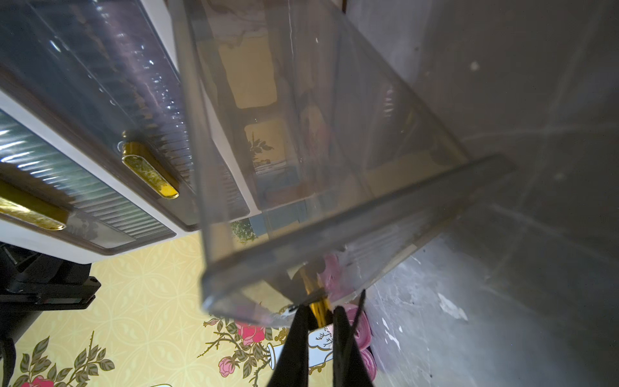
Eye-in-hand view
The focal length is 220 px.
- Of the two, the drawer handle at <319, 312> and the spot at <534, 365>, which one is farther back?
- the drawer handle at <319, 312>
- Is the spot at <92, 118> further away from the camera than the spot at <288, 375>?
- yep
- Okay, the spot at <83, 37> versus the spot at <169, 151>: which one's closer to the camera?
- the spot at <83, 37>
- What depth does the camera see the spot at <141, 202> at, in mm? No need to be exact.
- approx. 175 millimetres
- Work out how far the spot at <105, 336> is from the camera's viewpoint. Answer in mm. No need to be exact.
- approx. 638 millimetres
